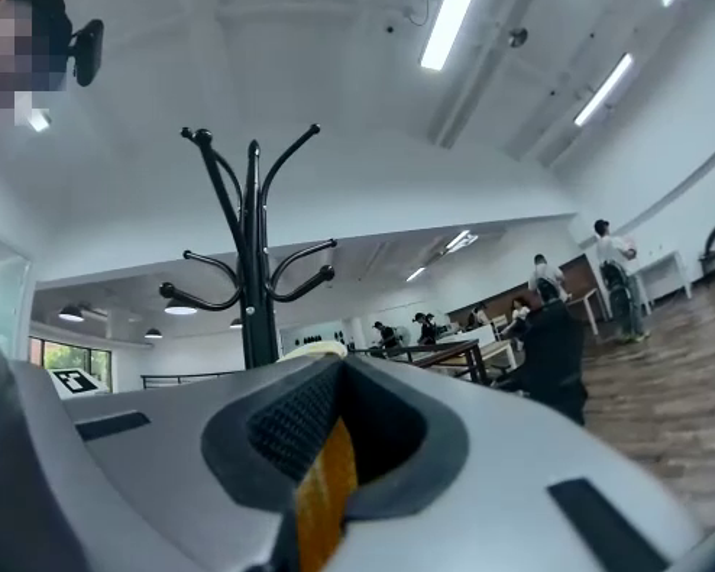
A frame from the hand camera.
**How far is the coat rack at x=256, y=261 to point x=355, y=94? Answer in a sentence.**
The estimated distance from point x=355, y=94 to the coat rack at x=256, y=261 is 2.59 metres.

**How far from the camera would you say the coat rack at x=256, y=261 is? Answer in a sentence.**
From the viewpoint of this photo, the coat rack at x=256, y=261 is 0.34 metres away.

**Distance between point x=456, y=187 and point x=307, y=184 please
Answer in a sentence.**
The actual distance between point x=456, y=187 and point x=307, y=184 is close to 1.79 metres.

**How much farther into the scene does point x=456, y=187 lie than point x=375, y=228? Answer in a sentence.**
How much farther point x=456, y=187 is than point x=375, y=228 from the camera: 0.39 metres.

